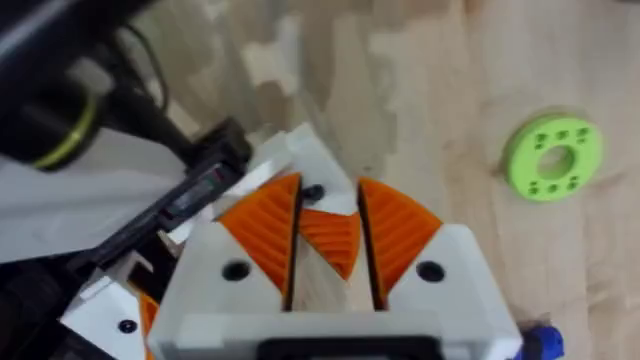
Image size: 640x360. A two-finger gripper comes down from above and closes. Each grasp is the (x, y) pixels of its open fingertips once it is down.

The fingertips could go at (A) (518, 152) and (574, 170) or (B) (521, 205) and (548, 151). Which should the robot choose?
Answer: B

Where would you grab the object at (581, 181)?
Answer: [[508, 196], [547, 154]]

